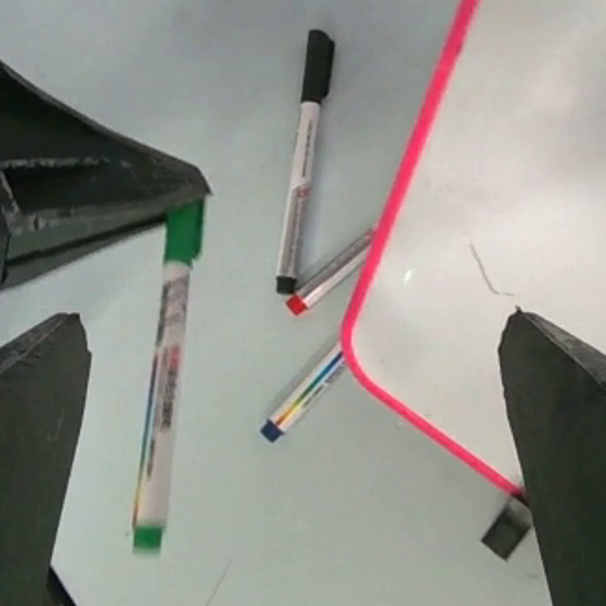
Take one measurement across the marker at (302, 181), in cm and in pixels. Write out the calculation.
Physical size ≈ 14.1 cm
Endpoints: (287, 295), (322, 31)
Apparent size = √((322 - 287)² + (295 - 31)²) = 266 px
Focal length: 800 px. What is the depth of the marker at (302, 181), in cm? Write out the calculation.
Depth = focal length · physical size / apparent size = 800 · 14.1 / 266 = 42.4 cm
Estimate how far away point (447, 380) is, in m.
0.322
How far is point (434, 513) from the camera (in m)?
0.346
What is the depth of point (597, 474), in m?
0.101
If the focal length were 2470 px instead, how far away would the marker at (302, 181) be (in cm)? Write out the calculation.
Depth = focal length · physical size / apparent size = 2470 · 14.1 / 266 = 130.9 cm
